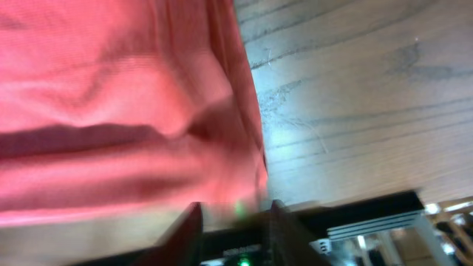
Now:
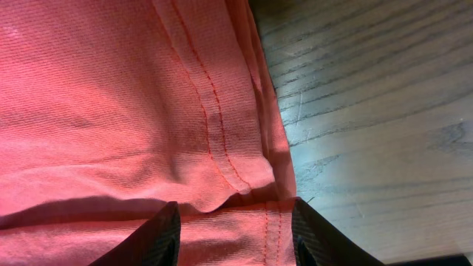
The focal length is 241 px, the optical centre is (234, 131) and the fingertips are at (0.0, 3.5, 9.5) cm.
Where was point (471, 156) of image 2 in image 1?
[424, 82]
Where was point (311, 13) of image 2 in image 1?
out of view
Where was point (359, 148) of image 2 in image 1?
[321, 71]
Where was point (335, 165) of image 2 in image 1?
[298, 92]
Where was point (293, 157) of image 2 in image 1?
[256, 82]
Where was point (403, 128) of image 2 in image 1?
[363, 48]
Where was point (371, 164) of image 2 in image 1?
[333, 91]
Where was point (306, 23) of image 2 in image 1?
out of view
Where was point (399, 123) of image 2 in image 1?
[359, 42]
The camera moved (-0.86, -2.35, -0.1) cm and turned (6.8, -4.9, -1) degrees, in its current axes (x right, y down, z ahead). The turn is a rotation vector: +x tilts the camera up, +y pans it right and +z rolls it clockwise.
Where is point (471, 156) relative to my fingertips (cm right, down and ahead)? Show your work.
Same point in image 1: (424, 82)
Lens distortion: small
With the camera's turn undone = (424, 82) rotated by (-6.8, 4.9, 1) degrees = (457, 112)
Shift in y = 112 − 156 = -44 px
Pixels from centre = 112 − 131 = -19 px
Depth = (focal length × move down − pixels from centre × move ahead) ÷ shift = (241 × (-2.35) − (-19) × (-0.1)) ÷ (-44) = (-566.35 − 1.9) ÷ (-44) = -568.25 ÷ (-44) = 12.9 cm
Right of the camera ≈ 12.9 cm
Down from the camera ≈ 1.3 cm
From the fingertips = (right, down, depth) − fingertips = (12.9, 1.3, 12.9) − (0.0, 3.5, 9.5) = (12.9, -2.2, 3.4) cm
Would closing now pinch that exact spot? no
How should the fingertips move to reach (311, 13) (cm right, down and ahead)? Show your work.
Same point in image 1: out of view, so can't triangulate
Estimated depth ≈ 7.8 cm
Right of the camera = (x − centre x) × depth ÷ focal length = (311 − 234) × 7.8 ÷ 241 = 2.5 cm
Down from the camera = (y − centre y) × depth ÷ focal length = (13 − 131) × 7.8 ÷ 241 = -3.8 cm
From the fingertips = (right, down, depth) − fingertips = (2.5, -3.8, 7.8) − (0.0, 3.5, 9.5) = (2.5, -7.3, -1.7) cm
Would closing now pinch that exact spot? no
